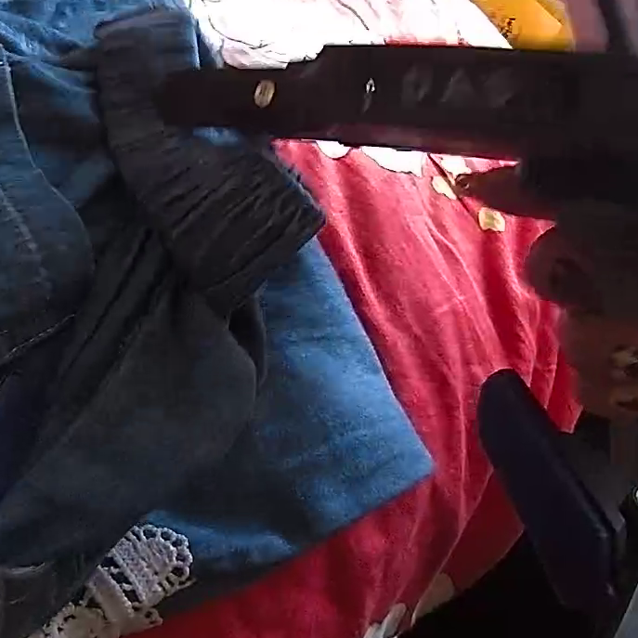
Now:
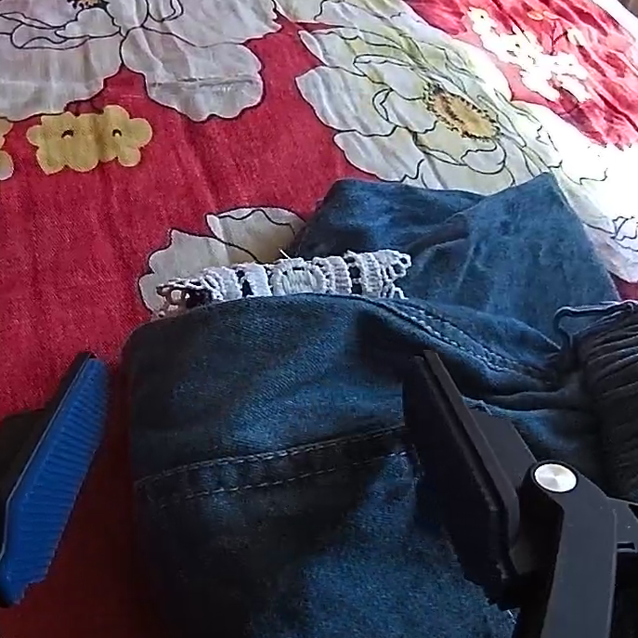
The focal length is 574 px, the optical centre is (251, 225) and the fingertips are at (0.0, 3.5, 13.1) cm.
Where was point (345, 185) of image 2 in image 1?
out of view
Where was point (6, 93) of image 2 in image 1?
out of view
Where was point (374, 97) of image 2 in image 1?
out of view
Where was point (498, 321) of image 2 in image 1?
[44, 29]
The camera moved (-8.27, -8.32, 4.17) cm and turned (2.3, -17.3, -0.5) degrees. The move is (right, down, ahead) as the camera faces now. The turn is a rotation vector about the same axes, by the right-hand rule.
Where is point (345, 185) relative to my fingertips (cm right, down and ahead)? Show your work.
In image 1: out of view, so can't triangulate
Depth by eye: about 18.1 cm
Right of the camera = (x - centre x) * depth / focal length = (345 - 251) * 18.1 / 574 = 3.0 cm
Down from the camera = (y - centre y) * depth / focal length = (185 - 225) * 18.1 / 574 = -1.3 cm
Offset = (right, down, depth) - fingertips = (3.0, -1.3, 18.1) - (0.0, 3.5, 13.1) = (3.0, -4.8, 5.0) cm
Between the fingers? no
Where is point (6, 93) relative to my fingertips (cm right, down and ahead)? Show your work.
In image 1: out of view, so can't triangulate
Depth by eye: about 20.1 cm
Right of the camera: about -9.4 cm
Down from the camera: about -5.0 cm
Offset = (right, down, depth) - fingertips = (-9.4, -5.0, 20.1) - (0.0, 3.5, 13.1) = (-9.4, -8.5, 7.0) cm
Between the fingers? no
